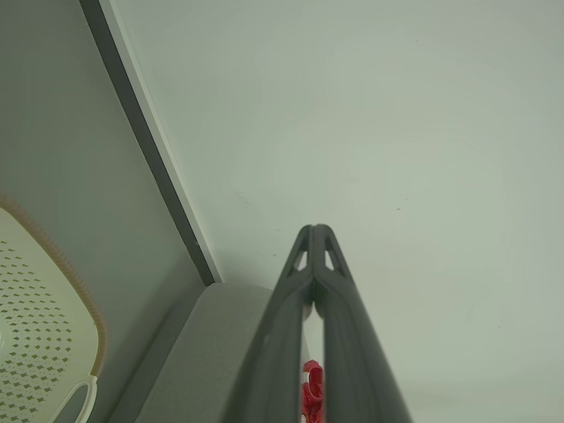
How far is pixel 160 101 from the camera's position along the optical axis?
2.033ft

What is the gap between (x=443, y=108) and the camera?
54.4 cm

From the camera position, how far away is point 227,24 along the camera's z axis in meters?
0.530

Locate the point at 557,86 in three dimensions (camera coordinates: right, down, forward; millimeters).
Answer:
(517, -239, 467)

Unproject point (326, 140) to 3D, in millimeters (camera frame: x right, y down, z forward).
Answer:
(100, -155, 616)

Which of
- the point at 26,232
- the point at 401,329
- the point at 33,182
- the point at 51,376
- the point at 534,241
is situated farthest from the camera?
the point at 401,329

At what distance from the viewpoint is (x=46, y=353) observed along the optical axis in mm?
412

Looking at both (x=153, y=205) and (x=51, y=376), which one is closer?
(x=51, y=376)

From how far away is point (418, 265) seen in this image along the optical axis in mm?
737

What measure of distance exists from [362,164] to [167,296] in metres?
0.627

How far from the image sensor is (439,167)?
605mm

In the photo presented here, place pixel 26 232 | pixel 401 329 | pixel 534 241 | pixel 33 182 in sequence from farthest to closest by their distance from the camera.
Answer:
pixel 401 329, pixel 534 241, pixel 33 182, pixel 26 232

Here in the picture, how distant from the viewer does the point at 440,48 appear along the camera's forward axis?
496 millimetres

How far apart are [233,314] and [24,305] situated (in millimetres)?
422

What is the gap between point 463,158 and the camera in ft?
1.915

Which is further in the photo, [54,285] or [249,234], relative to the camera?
[249,234]

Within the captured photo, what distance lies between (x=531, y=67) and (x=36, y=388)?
96.6cm

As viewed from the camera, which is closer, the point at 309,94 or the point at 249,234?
the point at 309,94

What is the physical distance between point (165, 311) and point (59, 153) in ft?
1.511

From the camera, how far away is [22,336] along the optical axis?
405 mm

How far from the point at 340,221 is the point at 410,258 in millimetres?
226

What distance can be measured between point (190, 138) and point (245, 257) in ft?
1.138

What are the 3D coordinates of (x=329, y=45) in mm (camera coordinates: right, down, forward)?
(90, -308, 524)
